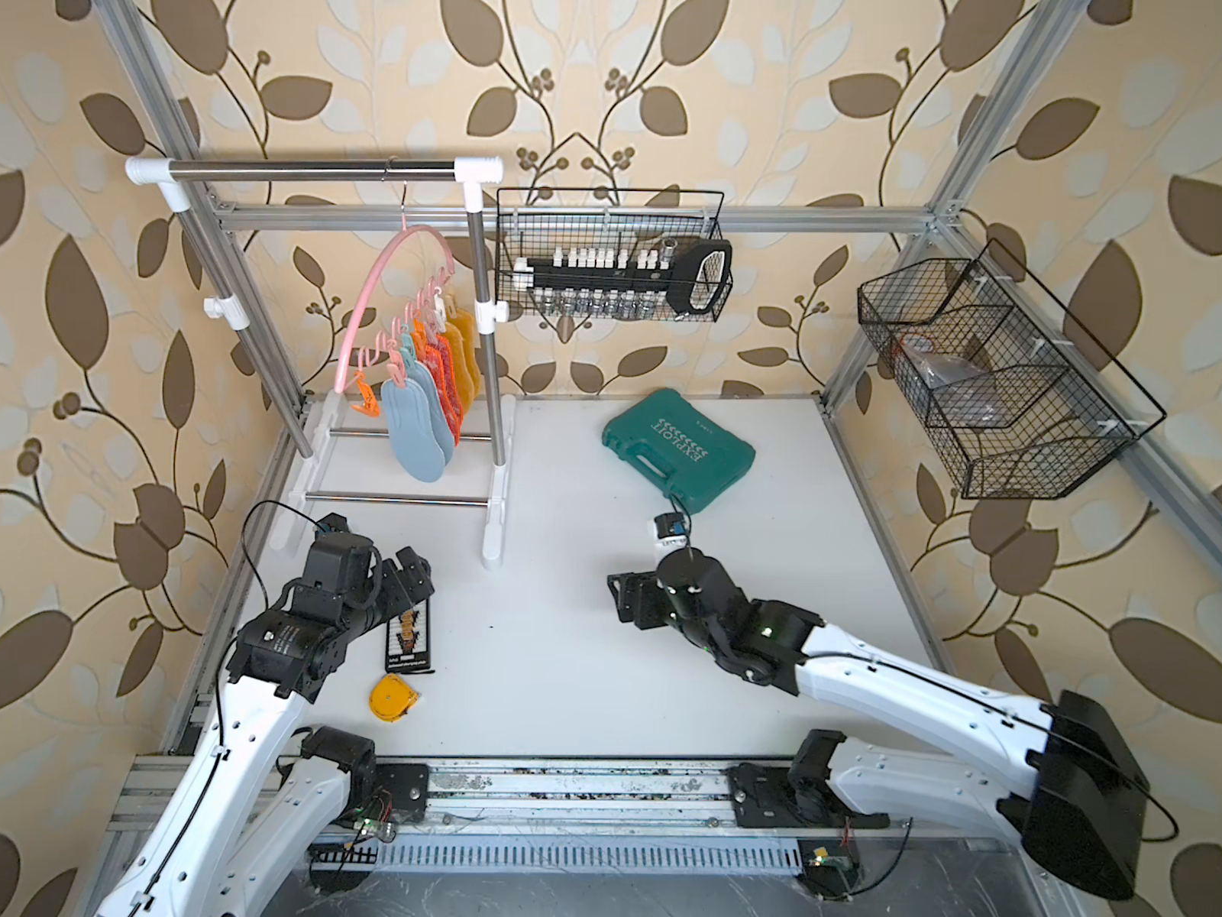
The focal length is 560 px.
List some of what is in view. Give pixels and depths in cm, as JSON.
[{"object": "yellow tape measure", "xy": [390, 699], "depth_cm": 82.4}]
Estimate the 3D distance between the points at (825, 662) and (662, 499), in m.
0.547
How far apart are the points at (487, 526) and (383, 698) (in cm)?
31.4
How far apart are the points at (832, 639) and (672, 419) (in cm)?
62.5
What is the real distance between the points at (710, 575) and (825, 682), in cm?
13.8
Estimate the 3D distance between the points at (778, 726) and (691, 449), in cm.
48.0
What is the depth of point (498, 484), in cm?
104.1
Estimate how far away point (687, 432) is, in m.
1.094
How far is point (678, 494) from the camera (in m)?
1.014
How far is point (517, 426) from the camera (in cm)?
118.9
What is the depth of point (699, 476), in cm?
104.6
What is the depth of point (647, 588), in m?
0.708
